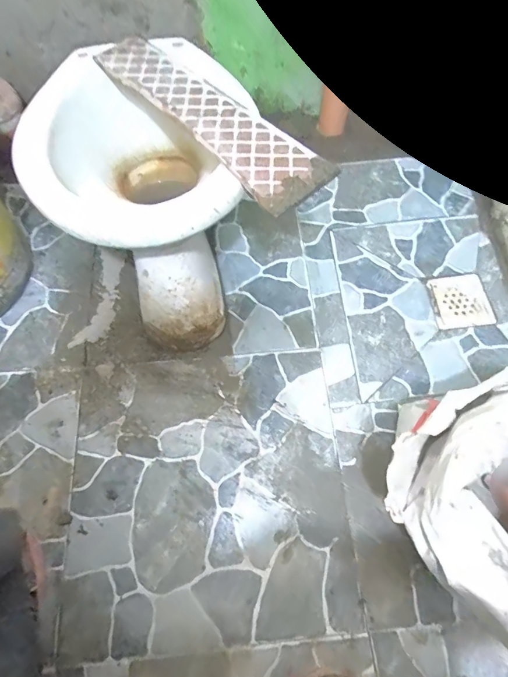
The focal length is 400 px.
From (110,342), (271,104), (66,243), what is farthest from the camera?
(271,104)

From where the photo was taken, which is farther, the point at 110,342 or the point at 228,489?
the point at 110,342

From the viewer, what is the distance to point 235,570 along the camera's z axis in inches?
21.17

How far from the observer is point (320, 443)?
1.991ft

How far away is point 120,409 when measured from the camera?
624 mm

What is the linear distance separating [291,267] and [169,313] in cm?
25.4

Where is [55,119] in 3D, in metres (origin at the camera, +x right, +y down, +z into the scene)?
(-0.284, -0.313, 0.566)

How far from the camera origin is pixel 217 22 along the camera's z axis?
2.420 ft

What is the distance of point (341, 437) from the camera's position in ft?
2.01

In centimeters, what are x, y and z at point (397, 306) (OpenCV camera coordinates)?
(25.5, -5.6, 70.5)

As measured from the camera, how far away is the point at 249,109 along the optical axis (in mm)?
510

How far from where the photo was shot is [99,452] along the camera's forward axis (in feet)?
1.95

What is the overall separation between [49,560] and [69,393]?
23.3cm

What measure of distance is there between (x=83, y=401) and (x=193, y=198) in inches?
14.45

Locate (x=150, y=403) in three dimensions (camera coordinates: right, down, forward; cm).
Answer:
(-16.4, 10.3, 62.8)

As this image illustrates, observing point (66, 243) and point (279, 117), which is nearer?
point (66, 243)

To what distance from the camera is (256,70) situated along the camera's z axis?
82.1cm

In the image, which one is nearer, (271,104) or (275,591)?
(275,591)

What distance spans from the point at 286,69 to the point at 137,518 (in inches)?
34.68

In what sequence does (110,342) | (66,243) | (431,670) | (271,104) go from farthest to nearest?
(271,104), (66,243), (110,342), (431,670)

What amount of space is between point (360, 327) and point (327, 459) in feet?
0.75

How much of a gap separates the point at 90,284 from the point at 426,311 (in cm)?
60.3

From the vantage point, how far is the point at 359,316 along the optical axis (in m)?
0.69
